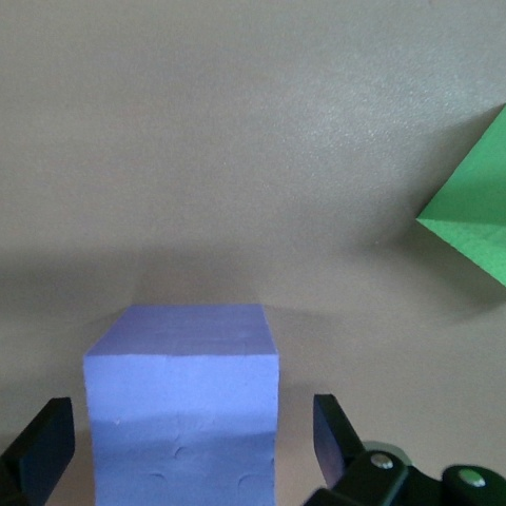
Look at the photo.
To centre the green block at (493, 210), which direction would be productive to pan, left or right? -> right
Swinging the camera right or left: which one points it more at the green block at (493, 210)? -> right
